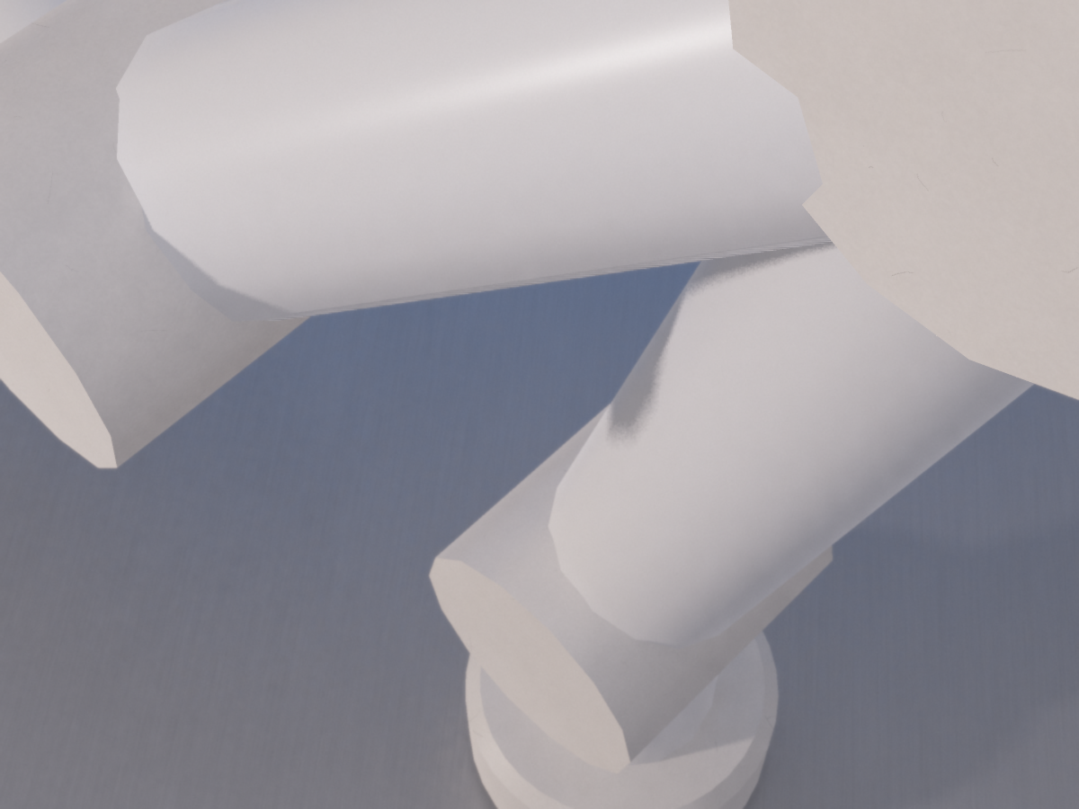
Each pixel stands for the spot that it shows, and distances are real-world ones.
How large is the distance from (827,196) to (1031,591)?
0.348 metres

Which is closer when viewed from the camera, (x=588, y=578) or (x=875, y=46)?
(x=875, y=46)

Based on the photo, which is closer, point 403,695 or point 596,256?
point 596,256

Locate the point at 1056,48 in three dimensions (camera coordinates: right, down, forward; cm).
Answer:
(4.4, -3.1, 14.7)

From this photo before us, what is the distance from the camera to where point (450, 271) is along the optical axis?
0.227m

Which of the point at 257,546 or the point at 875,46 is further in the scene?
the point at 257,546

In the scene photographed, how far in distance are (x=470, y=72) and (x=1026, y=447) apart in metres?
0.368

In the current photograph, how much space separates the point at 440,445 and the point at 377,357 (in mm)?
39

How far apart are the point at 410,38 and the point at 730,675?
0.279 metres

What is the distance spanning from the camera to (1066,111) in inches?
5.95

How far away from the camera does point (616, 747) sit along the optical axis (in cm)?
37.5

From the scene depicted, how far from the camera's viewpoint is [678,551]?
1.015ft

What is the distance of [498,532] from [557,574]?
0.75 inches

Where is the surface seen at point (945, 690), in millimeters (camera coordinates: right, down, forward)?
(116, 82, 489)

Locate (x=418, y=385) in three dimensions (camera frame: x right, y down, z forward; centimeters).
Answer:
(-3.8, -0.6, 54.5)

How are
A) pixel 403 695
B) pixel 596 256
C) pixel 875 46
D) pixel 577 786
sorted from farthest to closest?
pixel 403 695 > pixel 577 786 > pixel 596 256 > pixel 875 46

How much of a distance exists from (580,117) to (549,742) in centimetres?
27.8

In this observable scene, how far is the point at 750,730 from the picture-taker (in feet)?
1.467

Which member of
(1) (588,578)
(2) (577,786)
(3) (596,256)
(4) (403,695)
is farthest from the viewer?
(4) (403,695)

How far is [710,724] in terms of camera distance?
1.470 ft

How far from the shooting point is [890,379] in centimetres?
22.4

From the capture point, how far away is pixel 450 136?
8.19 inches

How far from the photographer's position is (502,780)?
0.444 meters
